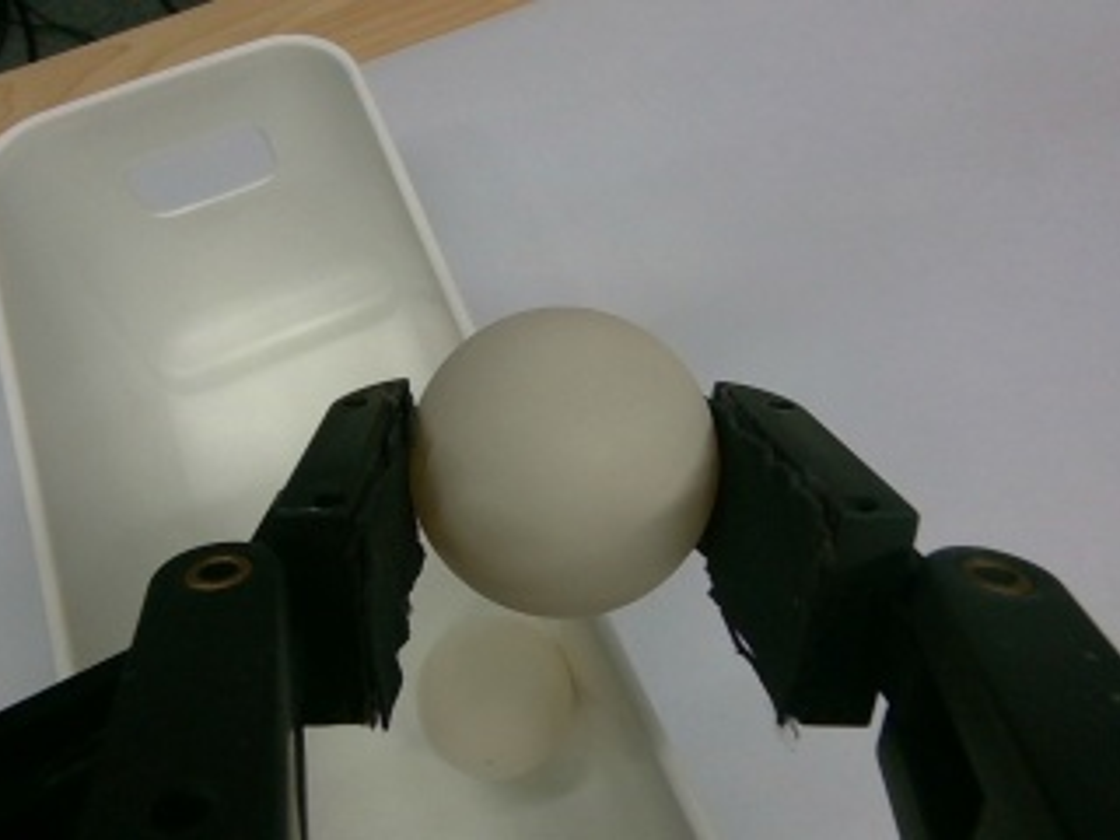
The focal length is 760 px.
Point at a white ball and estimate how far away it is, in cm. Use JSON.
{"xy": [565, 446], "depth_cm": 8.9}
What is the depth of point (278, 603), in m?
0.067
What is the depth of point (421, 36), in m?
0.352
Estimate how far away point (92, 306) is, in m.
0.222
